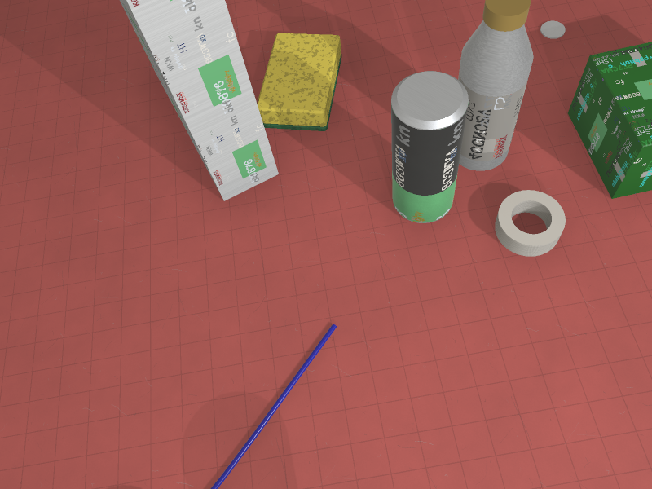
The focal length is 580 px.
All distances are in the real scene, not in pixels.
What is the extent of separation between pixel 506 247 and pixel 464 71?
14.8 centimetres

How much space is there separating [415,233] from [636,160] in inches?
7.08

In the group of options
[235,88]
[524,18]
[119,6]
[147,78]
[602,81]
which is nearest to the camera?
[524,18]

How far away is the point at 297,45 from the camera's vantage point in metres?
0.588

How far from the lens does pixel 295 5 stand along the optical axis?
658 mm

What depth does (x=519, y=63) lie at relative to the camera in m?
0.423

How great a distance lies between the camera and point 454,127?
0.400m

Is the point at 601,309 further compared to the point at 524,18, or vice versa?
the point at 601,309

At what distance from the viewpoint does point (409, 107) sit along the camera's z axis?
400 millimetres

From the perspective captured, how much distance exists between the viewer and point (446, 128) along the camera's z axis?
0.395 meters

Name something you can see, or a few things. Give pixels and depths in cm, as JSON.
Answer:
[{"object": "bottle", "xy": [495, 82], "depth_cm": 43.1}, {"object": "coin", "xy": [552, 29], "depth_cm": 59.6}, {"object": "sponge", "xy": [300, 81], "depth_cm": 56.4}]

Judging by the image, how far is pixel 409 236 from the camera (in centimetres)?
50.4

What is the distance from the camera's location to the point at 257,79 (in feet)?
2.004

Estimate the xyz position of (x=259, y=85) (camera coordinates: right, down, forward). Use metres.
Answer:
(-0.069, -0.165, 0.607)

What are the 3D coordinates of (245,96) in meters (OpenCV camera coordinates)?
(-0.062, -0.115, 0.453)

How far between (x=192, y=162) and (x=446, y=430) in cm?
33.7

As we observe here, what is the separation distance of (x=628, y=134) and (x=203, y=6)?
32.9cm

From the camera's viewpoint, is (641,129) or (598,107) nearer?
(641,129)
